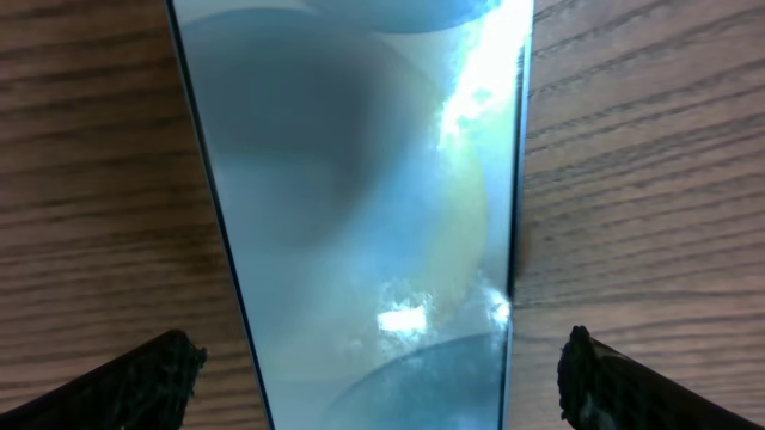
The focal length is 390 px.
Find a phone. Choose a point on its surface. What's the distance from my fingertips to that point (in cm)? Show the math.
Where the fingertips would meet: at (379, 353), depth ~ 9.5 cm
Phone: at (356, 96), depth ~ 8.6 cm
Ahead = object depth - fingertip depth = 8.6 - 9.5 = -0.9 cm
Right of the fingertips ~ -0.5 cm
Down from the fingertips ~ -6.0 cm
Distance = sqrt(ahead**2 + right**2 + down**2) = sqrt((-0.9)**2 + (-0.5)**2 + (-6.0)**2) = 6.1 cm
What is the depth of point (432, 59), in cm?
8.3
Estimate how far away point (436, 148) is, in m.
0.090
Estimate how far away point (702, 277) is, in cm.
11.2
